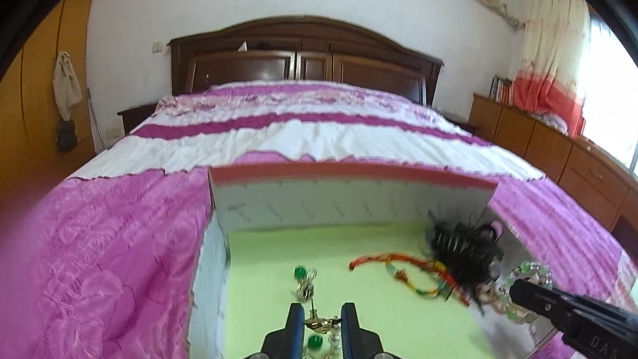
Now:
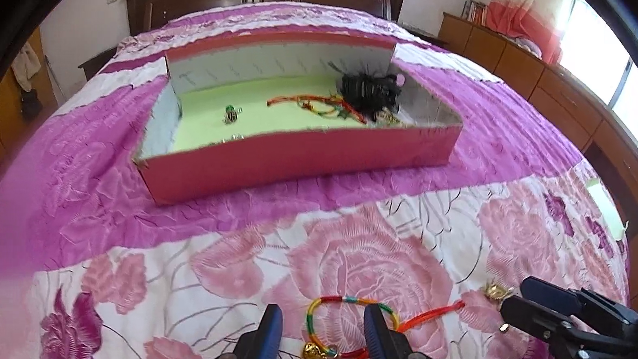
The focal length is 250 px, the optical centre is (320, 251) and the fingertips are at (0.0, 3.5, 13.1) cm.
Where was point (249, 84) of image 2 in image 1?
[325, 231]
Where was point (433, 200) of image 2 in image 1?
out of view
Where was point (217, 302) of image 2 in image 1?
out of view
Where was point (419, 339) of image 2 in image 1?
out of view
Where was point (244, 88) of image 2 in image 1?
[319, 235]
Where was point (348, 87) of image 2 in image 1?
[443, 243]
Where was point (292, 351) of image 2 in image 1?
out of view
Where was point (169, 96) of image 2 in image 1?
[213, 236]
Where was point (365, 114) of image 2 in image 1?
[466, 289]
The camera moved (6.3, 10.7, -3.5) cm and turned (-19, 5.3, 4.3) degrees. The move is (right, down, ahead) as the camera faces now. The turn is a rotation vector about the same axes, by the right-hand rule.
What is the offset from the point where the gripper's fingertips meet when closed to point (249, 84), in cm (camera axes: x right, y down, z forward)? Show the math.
Same point in image 1: (325, 231)
Lens distortion: too large to triangulate
Depth ≈ 23.6 cm
Right of the camera ≈ -8.3 cm
Down from the camera ≈ -19.5 cm
From the fingertips = (right, down, depth) - fingertips = (-8.3, -19.5, 23.6) - (0.0, 3.5, 13.1) = (-8.3, -23.0, 10.5) cm
Between the fingers? no
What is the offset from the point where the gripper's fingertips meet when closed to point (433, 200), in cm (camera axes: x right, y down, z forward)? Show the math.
Same point in image 1: out of view, so can't triangulate
Depth ≈ 19.3 cm
Right of the camera ≈ 9.5 cm
Down from the camera ≈ -4.3 cm
From the fingertips = (right, down, depth) - fingertips = (9.5, -4.3, 19.3) - (0.0, 3.5, 13.1) = (9.5, -7.8, 6.2) cm
Between the fingers? no
